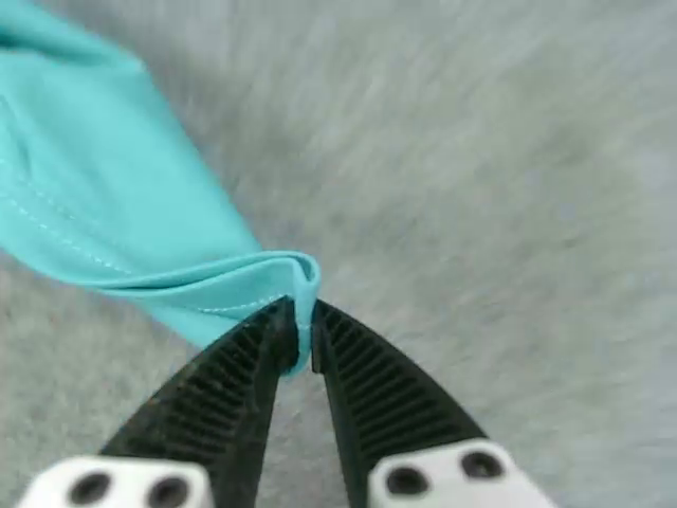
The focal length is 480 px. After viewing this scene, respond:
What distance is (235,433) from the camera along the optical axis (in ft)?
0.283

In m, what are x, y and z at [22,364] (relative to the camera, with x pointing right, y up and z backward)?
(-0.123, -0.047, -0.191)

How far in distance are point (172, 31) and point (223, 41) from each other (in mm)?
18

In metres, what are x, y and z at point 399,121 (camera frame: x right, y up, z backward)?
(0.029, 0.055, -0.210)

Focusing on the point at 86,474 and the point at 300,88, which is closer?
the point at 86,474

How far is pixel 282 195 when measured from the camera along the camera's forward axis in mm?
203

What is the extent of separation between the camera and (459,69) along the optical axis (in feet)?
0.697

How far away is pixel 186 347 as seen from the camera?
207mm

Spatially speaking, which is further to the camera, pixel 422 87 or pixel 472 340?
pixel 472 340

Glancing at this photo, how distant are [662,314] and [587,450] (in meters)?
0.090

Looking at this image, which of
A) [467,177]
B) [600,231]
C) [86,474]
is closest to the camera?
[86,474]

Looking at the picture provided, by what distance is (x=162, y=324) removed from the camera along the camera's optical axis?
0.202m

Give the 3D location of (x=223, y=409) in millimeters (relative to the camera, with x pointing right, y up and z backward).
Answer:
(-21, -31, -92)

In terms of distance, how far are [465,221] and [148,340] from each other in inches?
5.99

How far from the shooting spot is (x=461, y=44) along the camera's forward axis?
0.210m

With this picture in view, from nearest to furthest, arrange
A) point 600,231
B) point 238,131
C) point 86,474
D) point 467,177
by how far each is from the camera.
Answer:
1. point 86,474
2. point 238,131
3. point 467,177
4. point 600,231

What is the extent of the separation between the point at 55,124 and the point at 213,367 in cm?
11.4

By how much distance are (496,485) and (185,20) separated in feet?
0.589

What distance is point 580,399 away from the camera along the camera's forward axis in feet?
0.897

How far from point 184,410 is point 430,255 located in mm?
159

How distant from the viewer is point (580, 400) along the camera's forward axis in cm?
27.4

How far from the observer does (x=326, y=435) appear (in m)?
0.235
